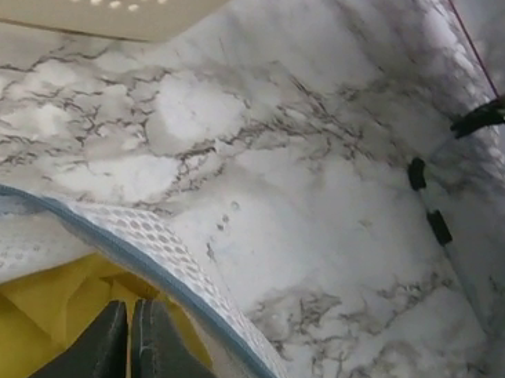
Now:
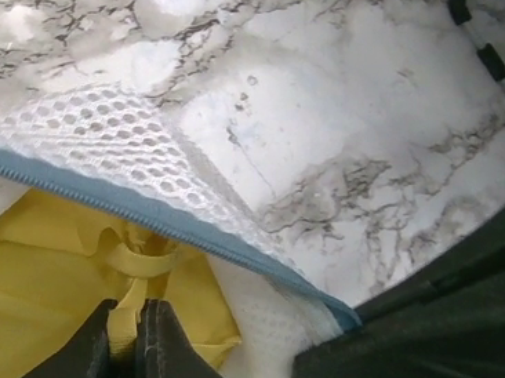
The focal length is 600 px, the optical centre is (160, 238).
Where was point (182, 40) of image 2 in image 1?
[182, 160]
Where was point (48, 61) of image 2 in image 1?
[65, 156]
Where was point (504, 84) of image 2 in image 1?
[446, 248]
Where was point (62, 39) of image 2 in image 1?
[81, 140]
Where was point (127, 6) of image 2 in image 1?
[140, 122]
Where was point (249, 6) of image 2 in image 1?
[242, 141]
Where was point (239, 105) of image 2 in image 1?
[220, 225]
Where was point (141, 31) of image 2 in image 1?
[148, 145]
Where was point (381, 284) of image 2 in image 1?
out of view
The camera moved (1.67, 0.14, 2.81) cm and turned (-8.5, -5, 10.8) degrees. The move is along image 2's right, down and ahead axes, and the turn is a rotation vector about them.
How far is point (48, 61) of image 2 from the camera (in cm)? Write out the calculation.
Same point in image 1: (65, 156)
Lens distortion: small
Corrected for the turn = (65, 156) rotated by (8.5, 5, -10.8) degrees = (93, 80)
Parallax in x = 93 − 48 = 45 px
Pixels from centre = 93 − 160 = -67 px
Depth = (focal length × move right − pixels from centre × move ahead) ÷ parallax = (600 × 1.67 − (-67) × 2.81) ÷ 45 = (1002 − (-188.27)) ÷ 45 = 1190.27 ÷ 45 = 26.5 cm
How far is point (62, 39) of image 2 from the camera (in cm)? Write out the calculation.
Same point in image 1: (81, 140)
Lens distortion: small
Corrected for the turn = (81, 140) rotated by (8.5, 5, -10.8) degrees = (106, 60)
Parallax in x = 106 − 62 = 44 px
Pixels from centre = 106 − 160 = -54 px
Depth = (focal length × move right − pixels from centre × move ahead) ÷ parallax = (600 × 1.67 − (-54) × 2.81) ÷ 44 = (1002 − (-151.74)) ÷ 44 = 1153.74 ÷ 44 = 26.2 cm
